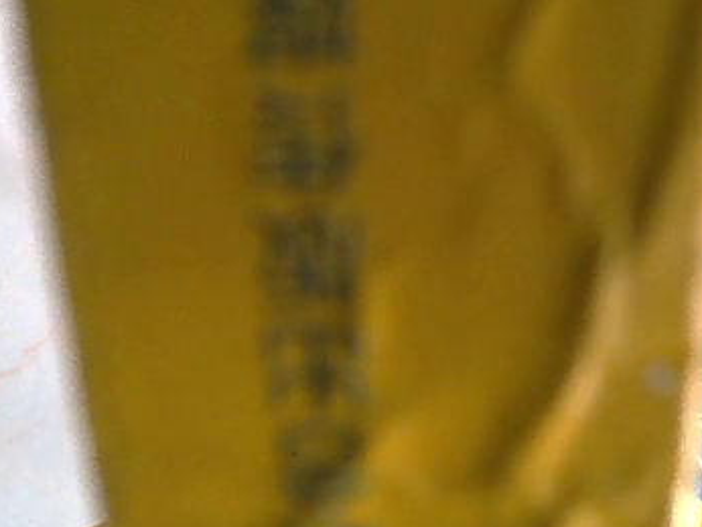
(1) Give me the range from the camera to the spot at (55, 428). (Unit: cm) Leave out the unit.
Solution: 51.1
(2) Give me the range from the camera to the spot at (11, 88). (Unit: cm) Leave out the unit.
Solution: 50.9
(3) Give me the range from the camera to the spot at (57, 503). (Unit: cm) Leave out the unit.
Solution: 50.1
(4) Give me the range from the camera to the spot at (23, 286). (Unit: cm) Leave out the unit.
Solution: 49.9
